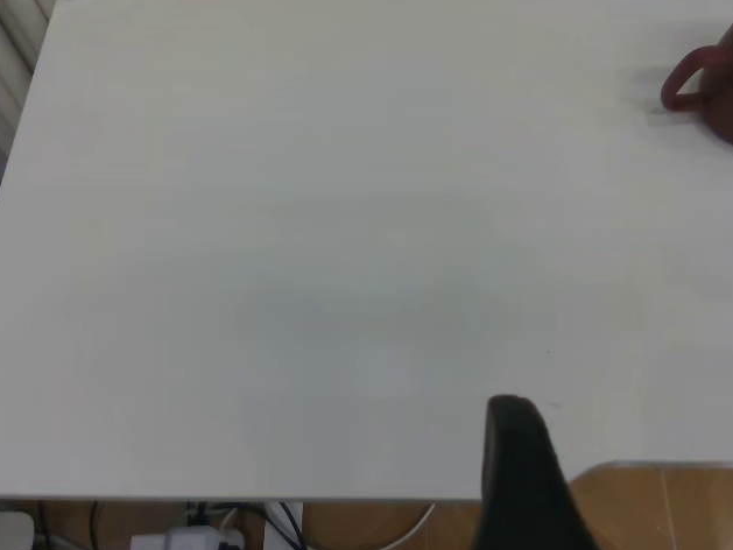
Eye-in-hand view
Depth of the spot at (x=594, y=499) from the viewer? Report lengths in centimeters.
Roughly 139.0 centimeters.

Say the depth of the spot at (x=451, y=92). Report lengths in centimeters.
Roughly 58.0 centimeters.

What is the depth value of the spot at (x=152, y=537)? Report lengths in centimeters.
Roughly 130.9 centimeters.

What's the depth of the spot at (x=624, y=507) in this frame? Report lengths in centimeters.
Roughly 138.1 centimeters.

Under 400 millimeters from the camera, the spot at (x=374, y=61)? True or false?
False.

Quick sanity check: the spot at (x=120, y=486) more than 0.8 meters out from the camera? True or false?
False.

